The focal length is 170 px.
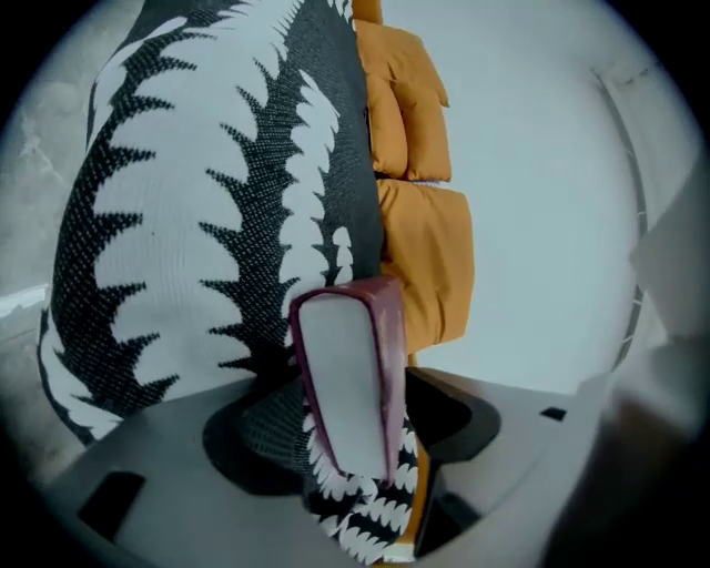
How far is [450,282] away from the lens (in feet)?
1.541

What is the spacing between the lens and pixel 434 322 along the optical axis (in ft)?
1.574

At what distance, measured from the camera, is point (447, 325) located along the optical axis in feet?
1.663

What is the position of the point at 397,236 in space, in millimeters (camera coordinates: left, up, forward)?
(-106, 118, 402)

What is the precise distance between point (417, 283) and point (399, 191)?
0.254 m

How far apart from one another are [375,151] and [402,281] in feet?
1.138

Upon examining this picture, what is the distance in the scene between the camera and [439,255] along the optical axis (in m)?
0.447

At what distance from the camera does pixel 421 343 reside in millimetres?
476

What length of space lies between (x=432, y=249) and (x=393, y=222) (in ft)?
0.459

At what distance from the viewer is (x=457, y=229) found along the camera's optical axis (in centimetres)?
46.1

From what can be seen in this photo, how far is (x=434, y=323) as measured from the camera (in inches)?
18.97

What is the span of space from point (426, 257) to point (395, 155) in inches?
11.82

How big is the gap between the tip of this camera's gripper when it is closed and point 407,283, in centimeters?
34.7

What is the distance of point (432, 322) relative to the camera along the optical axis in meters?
0.475

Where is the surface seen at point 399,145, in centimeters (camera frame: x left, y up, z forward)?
(-12.8, 39.7, 39.0)

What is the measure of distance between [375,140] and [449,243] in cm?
35.8

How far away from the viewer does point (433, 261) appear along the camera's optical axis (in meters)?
0.447

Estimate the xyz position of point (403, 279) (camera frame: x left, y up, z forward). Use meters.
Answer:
(-0.124, 0.013, 0.422)

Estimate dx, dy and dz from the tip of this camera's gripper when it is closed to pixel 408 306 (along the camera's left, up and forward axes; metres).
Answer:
(-0.137, -0.009, 0.328)

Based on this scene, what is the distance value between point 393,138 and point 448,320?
579 millimetres
